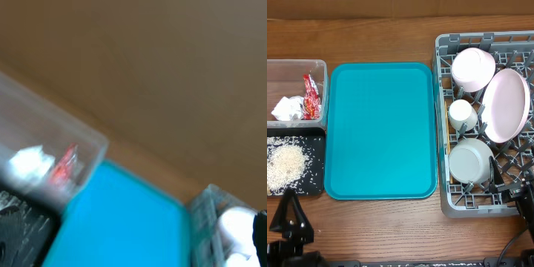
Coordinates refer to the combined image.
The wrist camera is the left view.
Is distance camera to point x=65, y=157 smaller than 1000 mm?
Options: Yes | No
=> Yes
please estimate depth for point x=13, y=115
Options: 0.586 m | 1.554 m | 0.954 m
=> 0.586 m
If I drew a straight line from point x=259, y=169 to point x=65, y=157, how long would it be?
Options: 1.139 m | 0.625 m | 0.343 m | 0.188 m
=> 0.625 m
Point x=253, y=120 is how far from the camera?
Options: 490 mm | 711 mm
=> 711 mm
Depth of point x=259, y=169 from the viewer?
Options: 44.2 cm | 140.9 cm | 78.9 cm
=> 78.9 cm
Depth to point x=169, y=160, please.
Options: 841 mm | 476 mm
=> 841 mm
